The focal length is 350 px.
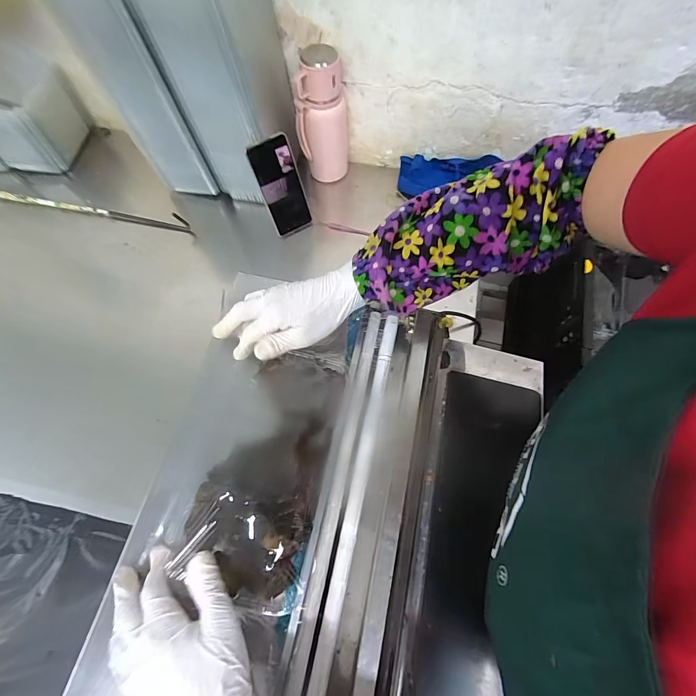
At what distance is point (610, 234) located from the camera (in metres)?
0.30

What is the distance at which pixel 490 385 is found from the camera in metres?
0.47

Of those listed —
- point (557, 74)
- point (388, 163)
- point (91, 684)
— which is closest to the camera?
point (91, 684)

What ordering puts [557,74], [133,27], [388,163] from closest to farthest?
1. [133,27]
2. [557,74]
3. [388,163]

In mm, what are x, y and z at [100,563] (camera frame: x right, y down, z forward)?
(-335, 291, 476)

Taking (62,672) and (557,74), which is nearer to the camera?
(62,672)

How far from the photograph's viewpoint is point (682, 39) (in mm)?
467

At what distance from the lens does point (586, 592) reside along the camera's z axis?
194 millimetres

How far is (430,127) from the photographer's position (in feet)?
2.10

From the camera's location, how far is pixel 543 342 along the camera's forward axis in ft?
2.32

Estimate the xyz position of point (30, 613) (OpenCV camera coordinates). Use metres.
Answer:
(-0.418, 0.350, 0.464)

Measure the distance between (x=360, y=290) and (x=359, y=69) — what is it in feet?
1.50

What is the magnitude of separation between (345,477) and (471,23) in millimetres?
631

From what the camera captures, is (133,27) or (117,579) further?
(133,27)

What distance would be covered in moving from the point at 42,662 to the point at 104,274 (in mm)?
591

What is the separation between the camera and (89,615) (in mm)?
448

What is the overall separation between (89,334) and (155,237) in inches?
8.66

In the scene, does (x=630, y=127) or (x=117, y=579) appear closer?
(x=117, y=579)

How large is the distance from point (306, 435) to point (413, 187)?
556 millimetres

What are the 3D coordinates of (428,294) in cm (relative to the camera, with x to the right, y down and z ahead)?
(8.9, -5.9, 38.9)

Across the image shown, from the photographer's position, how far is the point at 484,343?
1280mm

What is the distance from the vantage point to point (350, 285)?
14.06 inches

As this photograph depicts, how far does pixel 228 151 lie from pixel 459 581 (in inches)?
29.10
